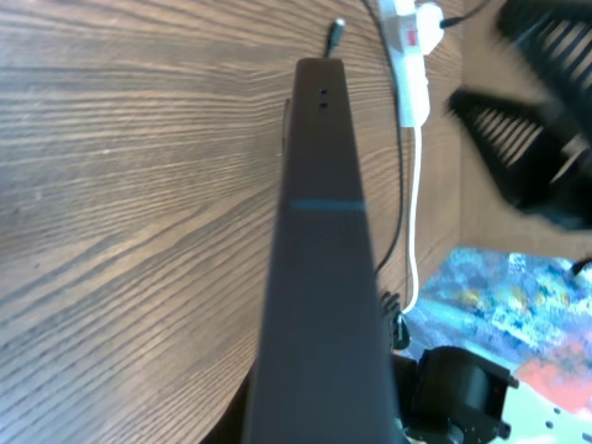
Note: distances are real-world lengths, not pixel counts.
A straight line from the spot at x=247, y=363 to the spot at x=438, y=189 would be 20.5 in long.
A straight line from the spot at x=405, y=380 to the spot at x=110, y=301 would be 10.9 in long.
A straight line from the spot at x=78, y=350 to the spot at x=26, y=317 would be 1.4 in long.
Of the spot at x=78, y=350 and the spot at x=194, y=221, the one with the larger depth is the spot at x=194, y=221.
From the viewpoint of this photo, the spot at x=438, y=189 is 28.5 in away.
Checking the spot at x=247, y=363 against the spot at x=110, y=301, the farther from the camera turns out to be the spot at x=247, y=363.
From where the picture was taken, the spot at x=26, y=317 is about 7.7 in away.
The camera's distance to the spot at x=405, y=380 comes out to 14.9 in.
